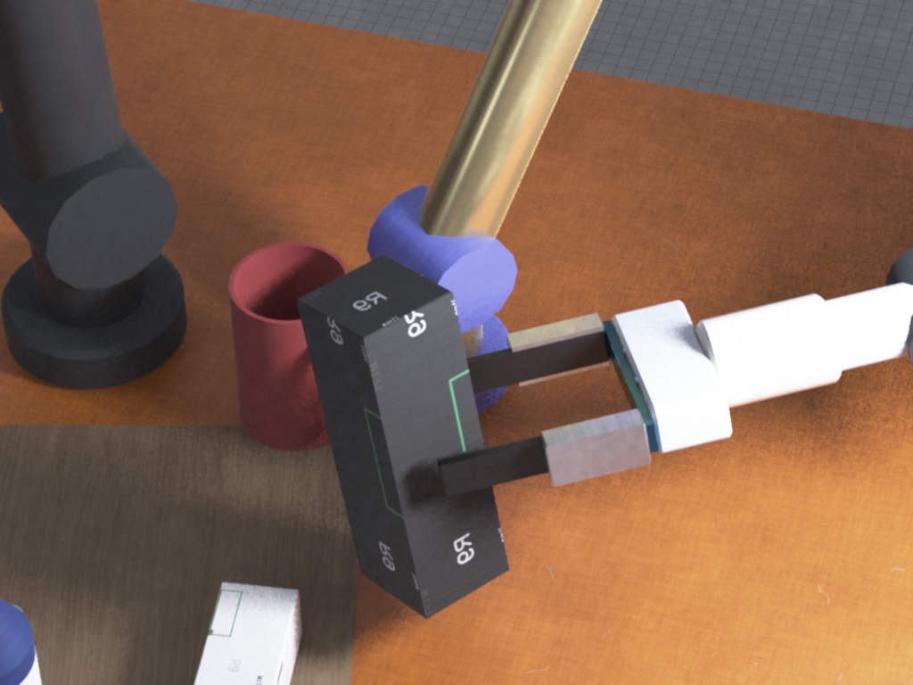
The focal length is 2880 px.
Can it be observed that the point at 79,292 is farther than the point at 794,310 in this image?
Yes

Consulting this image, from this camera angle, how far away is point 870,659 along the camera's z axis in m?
1.742

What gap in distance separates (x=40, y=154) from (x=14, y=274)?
16.5 centimetres

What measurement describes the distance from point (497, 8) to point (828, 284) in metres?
1.411

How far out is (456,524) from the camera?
5.542ft

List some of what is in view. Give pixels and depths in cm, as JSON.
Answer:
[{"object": "mug", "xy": [278, 345], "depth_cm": 181.1}]

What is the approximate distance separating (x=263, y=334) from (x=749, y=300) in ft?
1.197

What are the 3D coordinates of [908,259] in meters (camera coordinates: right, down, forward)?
(0.268, -0.049, 1.706)

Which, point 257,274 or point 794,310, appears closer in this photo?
point 794,310

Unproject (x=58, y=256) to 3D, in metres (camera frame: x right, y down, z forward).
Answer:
(-0.253, -0.055, 1.833)

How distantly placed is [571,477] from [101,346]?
15.86 inches

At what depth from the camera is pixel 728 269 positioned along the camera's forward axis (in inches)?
78.76

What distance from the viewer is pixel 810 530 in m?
1.820

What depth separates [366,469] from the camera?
1.675 metres

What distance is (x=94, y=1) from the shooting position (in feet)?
5.799

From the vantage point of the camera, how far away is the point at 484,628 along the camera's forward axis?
5.788 feet

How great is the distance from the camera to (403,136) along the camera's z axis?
211.2 cm
